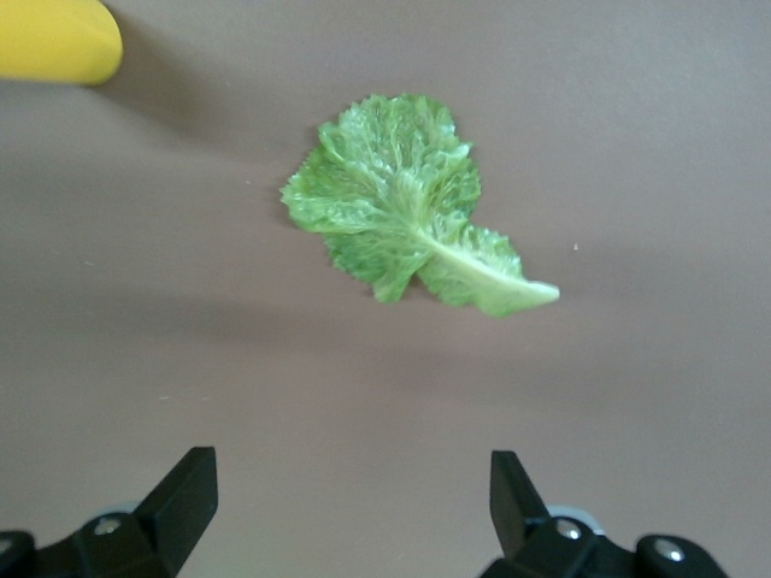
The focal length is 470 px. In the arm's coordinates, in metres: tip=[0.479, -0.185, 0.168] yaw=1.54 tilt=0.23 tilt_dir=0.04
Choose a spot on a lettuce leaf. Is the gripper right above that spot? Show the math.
Lettuce leaf: pixel (389, 189)
Where the gripper would land: (366, 296)
Offset right in the image ≈ 0.016 m
Offset up in the image ≈ 0.076 m
Image right, in the arm's axes = (cos(yaw), sin(yaw)) = (cos(1.54), sin(1.54)) = (0.031, 1.000)
Image up, in the arm's axes = (-sin(yaw), cos(yaw)) = (-1.000, 0.031)
Move = offset right × image right + offset up × image up = 0.016 × (0.031, 1.000) + 0.076 × (-1.000, 0.031) = (-0.076, 0.018) m
Target = tip + move = (0.479, -0.185) + (-0.076, 0.018) = (0.403, -0.167) m
Distance to move = √((-0.076)² + 0.018²) = 0.078 m
Lined up (within 0.02 m)? 0.078 ≥ 0.02, so no
